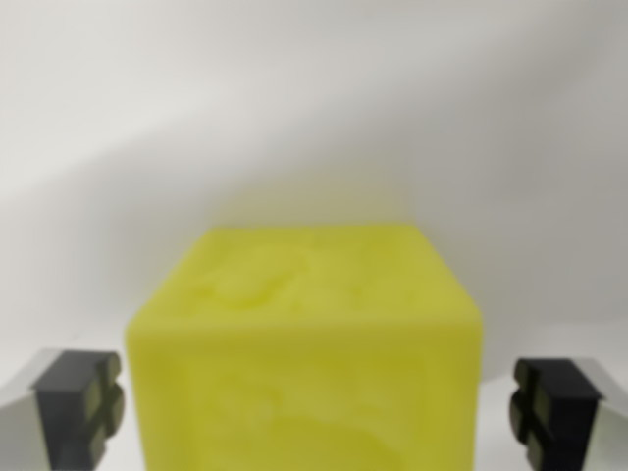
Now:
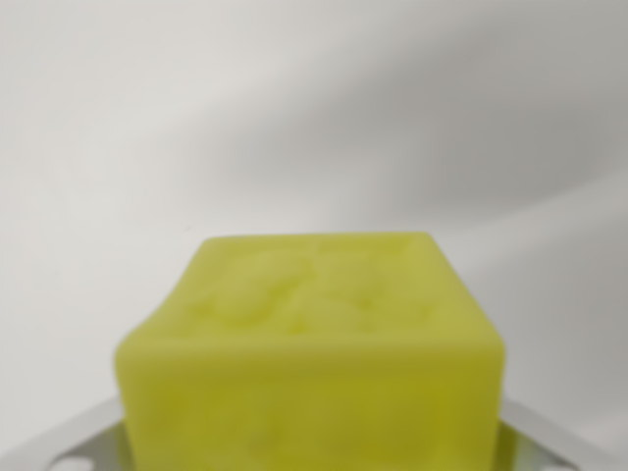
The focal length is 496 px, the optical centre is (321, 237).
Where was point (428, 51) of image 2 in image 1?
[525, 16]
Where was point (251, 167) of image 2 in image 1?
[186, 235]
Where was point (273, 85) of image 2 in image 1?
[222, 84]
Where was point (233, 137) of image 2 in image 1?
[149, 181]
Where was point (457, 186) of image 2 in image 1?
[567, 270]
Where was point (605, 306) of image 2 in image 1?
out of view
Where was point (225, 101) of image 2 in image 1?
[130, 114]
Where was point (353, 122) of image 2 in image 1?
[376, 153]
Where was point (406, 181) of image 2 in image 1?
[473, 259]
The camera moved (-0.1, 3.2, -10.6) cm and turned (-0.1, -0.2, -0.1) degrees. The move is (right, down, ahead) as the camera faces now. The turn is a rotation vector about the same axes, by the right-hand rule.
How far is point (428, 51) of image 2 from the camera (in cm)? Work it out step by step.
Same point in image 1: (525, 16)
Lens distortion: small
Corrected for the turn = (525, 16) rotated by (0.1, 0.2, 0.1) degrees = (528, 15)
Shift in x = 528 - 428 = 100 px
Pixels from centre = 528 - 321 = 207 px
Depth = (focal length * move right - pixels from centre * move ahead) / shift = (496 * (-0.1) - 207 * (-10.6)) / 100 = (-49.6 - (-2194.2)) / 100 = 2144.6 / 100 = 21.4 cm
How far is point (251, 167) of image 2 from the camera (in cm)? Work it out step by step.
Same point in image 1: (186, 235)
Lens distortion: small
Corrected for the turn = (186, 235) rotated by (0.1, 0.2, 0.1) degrees = (188, 234)
Shift in y = 234 - 167 = 67 px
Pixels from centre = 234 - 237 = -3 px
Depth = (focal length * move down - pixels from centre * move ahead) / shift = (496 * 3.2 - (-3) * (-10.6)) / 67 = (1587.2 - 31.8) / 67 = 1555.4 / 67 = 23.2 cm
